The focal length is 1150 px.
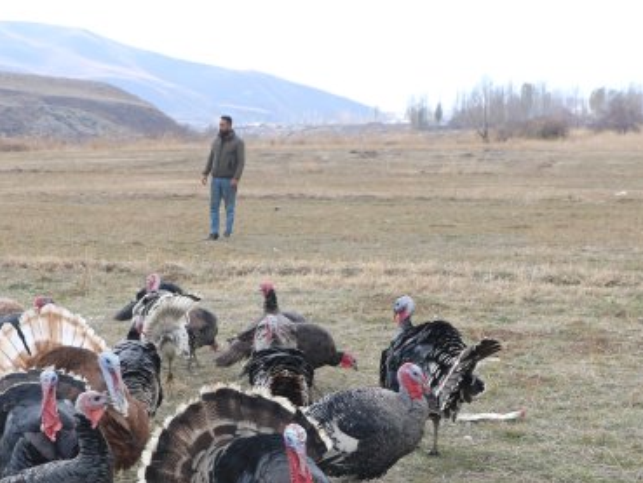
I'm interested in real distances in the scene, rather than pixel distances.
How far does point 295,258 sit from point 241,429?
42.8ft

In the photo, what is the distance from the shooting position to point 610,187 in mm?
33682

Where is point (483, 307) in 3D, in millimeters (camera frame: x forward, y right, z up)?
(14817, 2038, -857)

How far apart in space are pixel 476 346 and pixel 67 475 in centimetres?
406

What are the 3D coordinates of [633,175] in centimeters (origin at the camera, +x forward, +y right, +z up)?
(3854, 998, 204)

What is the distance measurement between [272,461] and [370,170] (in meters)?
37.2

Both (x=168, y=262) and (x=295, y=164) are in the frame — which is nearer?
(x=168, y=262)

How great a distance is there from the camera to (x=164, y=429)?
592 cm

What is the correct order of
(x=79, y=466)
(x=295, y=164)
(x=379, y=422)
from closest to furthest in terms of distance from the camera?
1. (x=79, y=466)
2. (x=379, y=422)
3. (x=295, y=164)

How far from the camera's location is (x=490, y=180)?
36.9 meters

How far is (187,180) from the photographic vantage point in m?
38.3

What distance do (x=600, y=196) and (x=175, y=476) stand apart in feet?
84.9

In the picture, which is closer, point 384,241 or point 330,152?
point 384,241

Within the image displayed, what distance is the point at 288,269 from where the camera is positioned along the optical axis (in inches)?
696

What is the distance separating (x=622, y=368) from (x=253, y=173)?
1190 inches

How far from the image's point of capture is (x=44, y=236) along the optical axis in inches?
862

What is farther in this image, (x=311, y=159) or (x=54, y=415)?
(x=311, y=159)

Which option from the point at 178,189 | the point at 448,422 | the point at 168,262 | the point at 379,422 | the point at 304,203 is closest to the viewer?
the point at 379,422

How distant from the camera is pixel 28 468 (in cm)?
627

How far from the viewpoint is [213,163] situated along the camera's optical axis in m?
20.9

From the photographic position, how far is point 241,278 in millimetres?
16894

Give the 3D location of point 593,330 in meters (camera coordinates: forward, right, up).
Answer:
(13.37, 3.07, -1.03)

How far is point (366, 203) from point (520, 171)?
44.8ft
